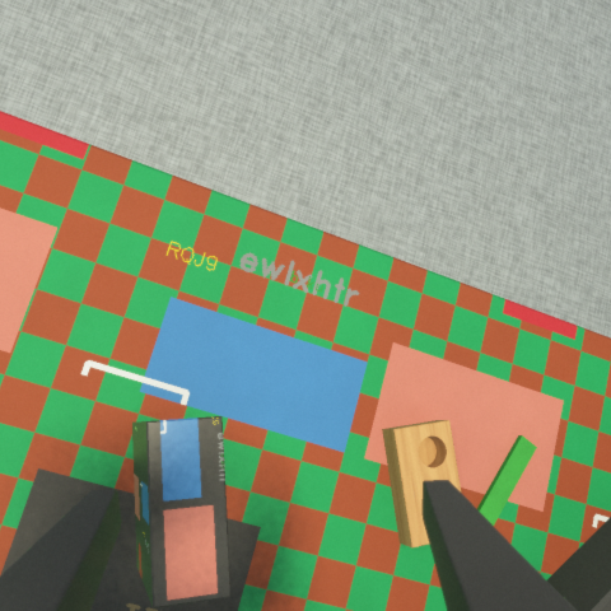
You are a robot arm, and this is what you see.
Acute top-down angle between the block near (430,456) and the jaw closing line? Roughly 83 degrees.
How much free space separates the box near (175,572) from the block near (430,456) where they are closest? Roughly 13 cm.
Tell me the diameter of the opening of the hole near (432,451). Roughly 2 cm.
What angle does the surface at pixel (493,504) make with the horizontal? Roughly 1 degree.
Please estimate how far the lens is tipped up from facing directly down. Roughly 19 degrees.
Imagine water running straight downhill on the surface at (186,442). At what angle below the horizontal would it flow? Roughly 0 degrees.
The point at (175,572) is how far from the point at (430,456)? Roughly 21 cm.
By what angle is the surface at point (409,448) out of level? Roughly 0 degrees.
